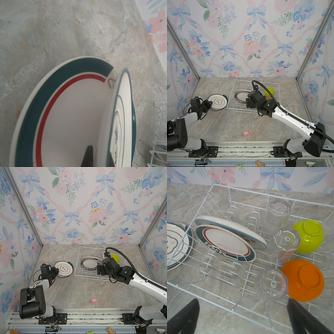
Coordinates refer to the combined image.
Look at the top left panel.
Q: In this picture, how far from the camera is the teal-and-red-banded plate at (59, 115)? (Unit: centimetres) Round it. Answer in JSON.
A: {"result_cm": 14}
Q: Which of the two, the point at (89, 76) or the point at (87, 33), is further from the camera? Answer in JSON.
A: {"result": "point at (87, 33)"}
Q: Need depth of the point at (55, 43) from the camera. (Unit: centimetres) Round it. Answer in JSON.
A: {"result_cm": 15}
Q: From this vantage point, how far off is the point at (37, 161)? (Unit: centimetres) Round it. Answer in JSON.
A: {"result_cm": 11}
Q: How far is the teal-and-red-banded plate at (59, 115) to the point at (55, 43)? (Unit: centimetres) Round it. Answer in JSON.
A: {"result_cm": 9}
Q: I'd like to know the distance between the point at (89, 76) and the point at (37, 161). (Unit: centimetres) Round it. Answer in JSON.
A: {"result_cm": 11}
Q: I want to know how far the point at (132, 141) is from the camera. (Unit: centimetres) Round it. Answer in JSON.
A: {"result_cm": 20}
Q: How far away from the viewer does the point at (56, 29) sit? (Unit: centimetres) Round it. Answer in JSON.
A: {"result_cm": 16}
